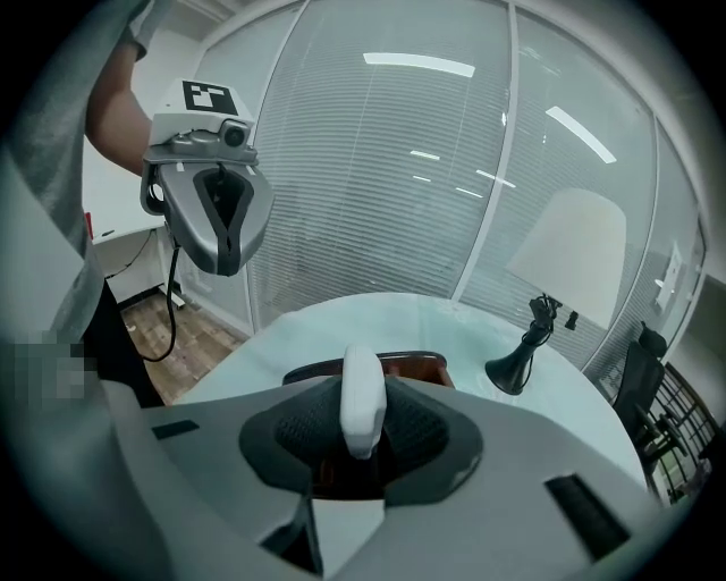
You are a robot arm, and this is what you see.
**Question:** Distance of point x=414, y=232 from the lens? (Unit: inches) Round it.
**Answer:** 24 inches.

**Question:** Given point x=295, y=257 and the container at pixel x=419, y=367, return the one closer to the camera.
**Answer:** The container at pixel x=419, y=367.

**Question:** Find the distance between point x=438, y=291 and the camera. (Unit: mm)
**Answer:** 672 millimeters.

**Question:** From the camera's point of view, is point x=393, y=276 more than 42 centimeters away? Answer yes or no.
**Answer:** Yes.

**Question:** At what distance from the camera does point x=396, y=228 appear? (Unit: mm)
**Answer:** 628 millimeters.

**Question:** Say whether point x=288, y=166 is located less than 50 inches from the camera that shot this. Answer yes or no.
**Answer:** Yes.

